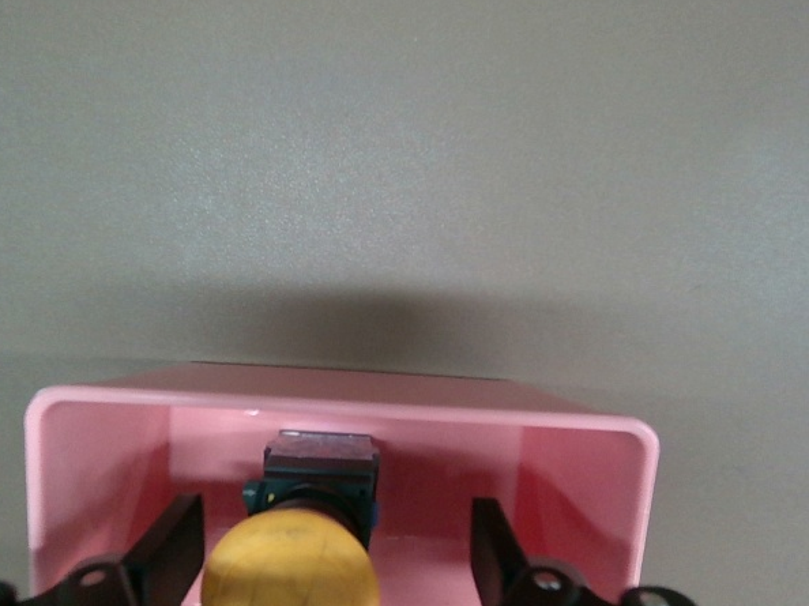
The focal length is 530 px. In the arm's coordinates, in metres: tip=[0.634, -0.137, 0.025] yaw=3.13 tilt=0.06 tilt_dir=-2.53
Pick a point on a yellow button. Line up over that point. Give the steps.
Yellow button: at (293, 583)
Spot straight below the gripper: (341, 516)
Offset right in the picture ≈ -0.009 m
Offset up in the picture ≈ 0.011 m (as if seen from straight overhead; perspective puts the point's pixel below the landing spot)
Picture right, in the arm's axes = (cos(yaw), sin(yaw)) = (cos(3.13), sin(3.13)) = (-1.000, 0.012)
Picture up, in the arm's axes = (-sin(yaw), cos(yaw)) = (-0.012, -1.000)
Move = offset right · picture right + offset up · picture up = -0.009 · (-1.000, 0.012) + 0.011 · (-0.012, -1.000) = (0.009, -0.011) m
New position = tip + move = (0.634, -0.137) + (0.009, -0.011) = (0.643, -0.148) m
Distance to move = √(0.009² + (-0.011)²) = 0.014 m
Lined up before the move (within 0.02 m)? 0.014 < 0.02, so yes
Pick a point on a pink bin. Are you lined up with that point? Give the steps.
Pink bin: at (578, 473)
Spot straight below the gripper: (341, 516)
Offset right in the picture ≈ 0.069 m
Offset up in the picture ≈ 0.016 m
Picture right, in the arm's axes = (cos(yaw), sin(yaw)) = (cos(3.13), sin(3.13)) = (-1.000, 0.012)
Picture up, in the arm's axes = (-sin(yaw), cos(yaw)) = (-0.012, -1.000)
Move = offset right · picture right + offset up · picture up = 0.069 · (-1.000, 0.012) + 0.016 · (-0.012, -1.000) = (-0.069, -0.015) m
New position = tip + move = (0.634, -0.137) + (-0.069, -0.015) = (0.565, -0.152) m
Distance to move = √((-0.069)² + (-0.015)²) = 0.071 m
Lined up (within 0.02 m)? 0.071 ≥ 0.02, so no
